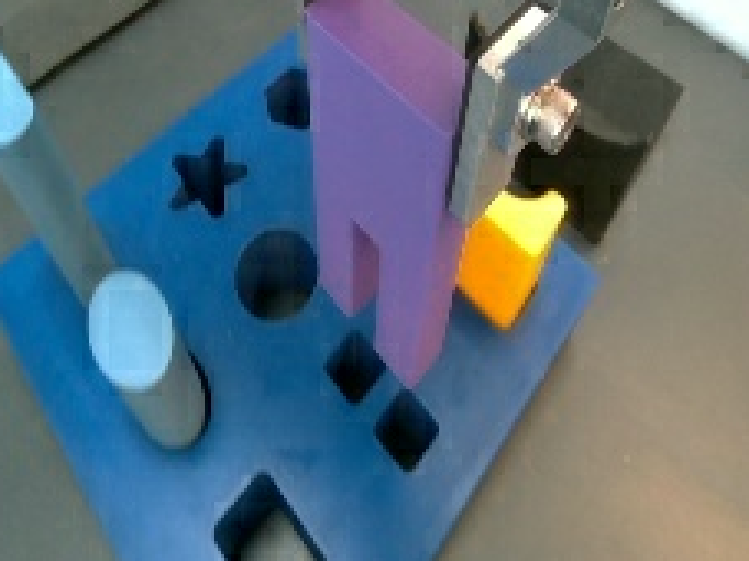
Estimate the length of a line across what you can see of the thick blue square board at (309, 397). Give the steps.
Real size ≈ 19.8 cm
Edge pixels: (113, 249), (461, 512)
Size in pixels = √((461 - 113)² + (512 - 249)²) = 436 px
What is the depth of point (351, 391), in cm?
28.6
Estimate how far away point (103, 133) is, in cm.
37.7
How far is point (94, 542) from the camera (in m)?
0.253
